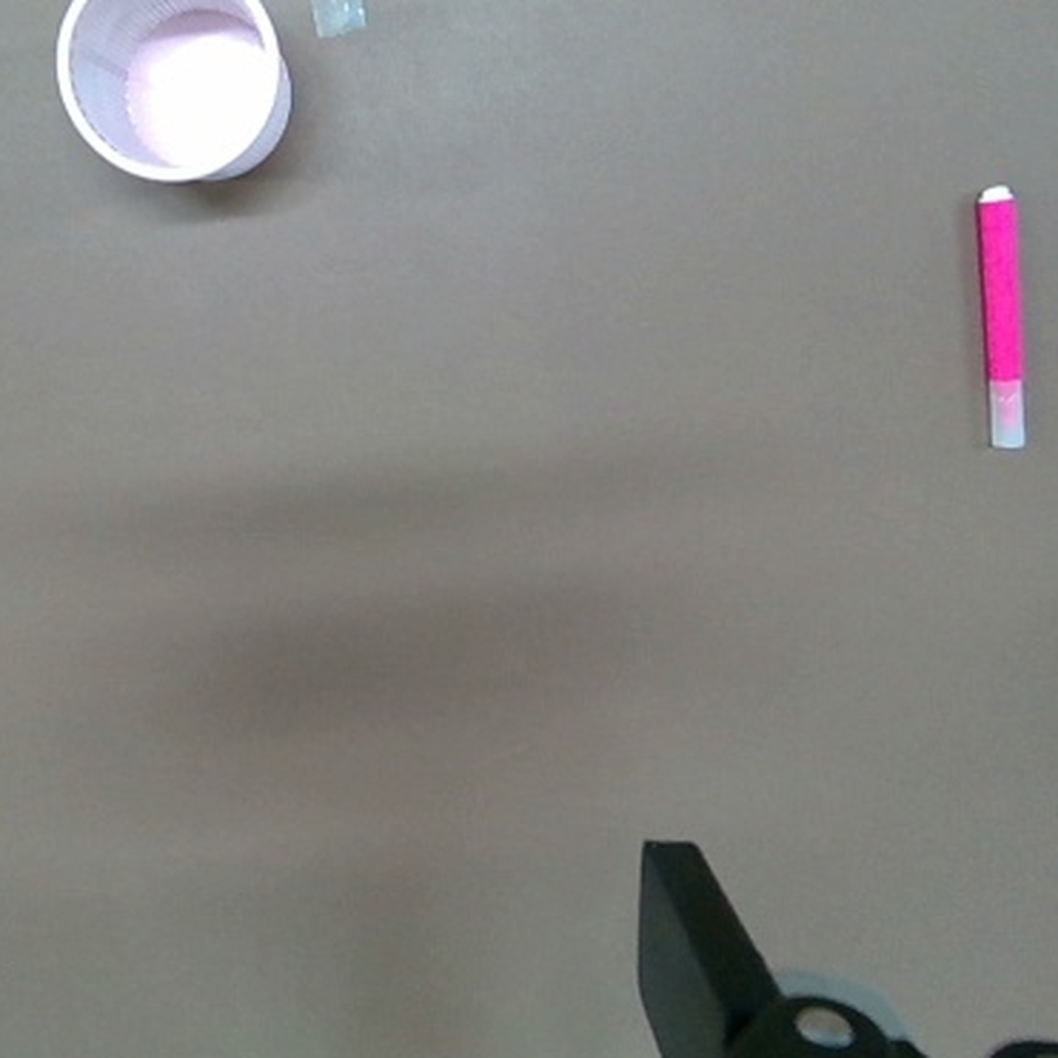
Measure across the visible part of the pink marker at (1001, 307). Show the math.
Physical size: about 13.2 cm
Opposite edges: (996, 186), (1007, 446)
Size in pixels = sqrt((1007 - 996)^2 + (446 - 186)^2) = 260 px
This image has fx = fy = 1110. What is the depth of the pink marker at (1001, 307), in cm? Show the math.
Depth = focal length * physical size / size in pixels = 1110 * 13.2 / 260 = 56.4 cm
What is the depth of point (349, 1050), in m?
0.65
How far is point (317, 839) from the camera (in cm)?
61.7
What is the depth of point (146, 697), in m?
0.60
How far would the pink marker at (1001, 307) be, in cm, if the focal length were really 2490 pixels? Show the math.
Depth = focal length * physical size / size in pixels = 2490 * 13.2 / 260 = 126.4 cm
